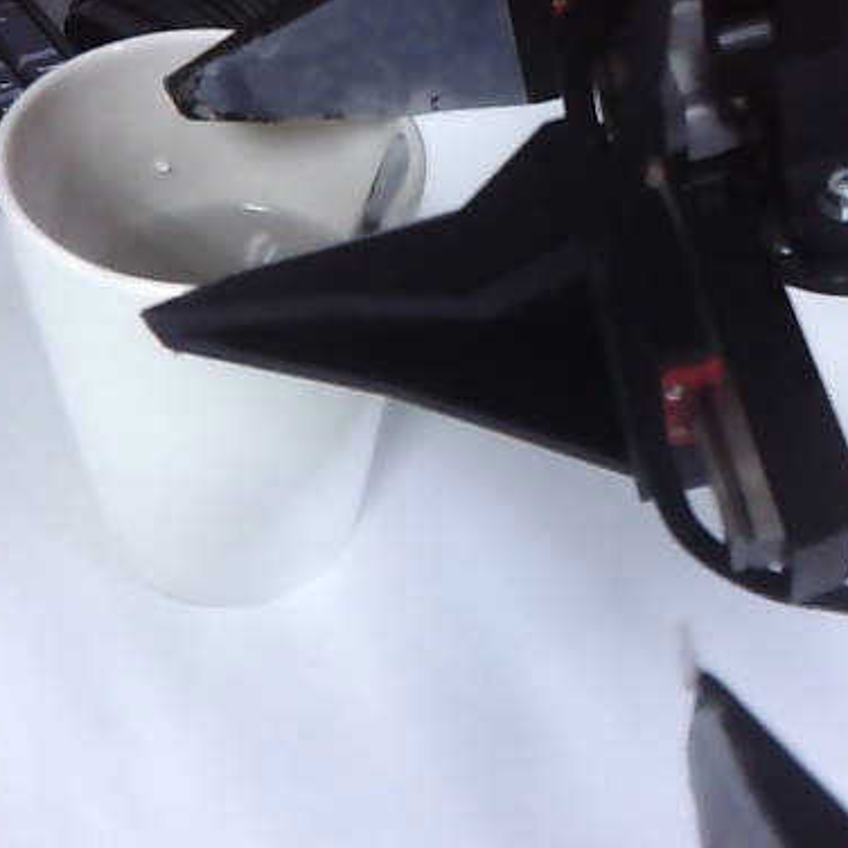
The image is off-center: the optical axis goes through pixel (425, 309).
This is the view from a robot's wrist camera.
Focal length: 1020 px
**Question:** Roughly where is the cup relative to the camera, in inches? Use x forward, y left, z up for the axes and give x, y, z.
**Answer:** (8.3, 1.6, -1.3)

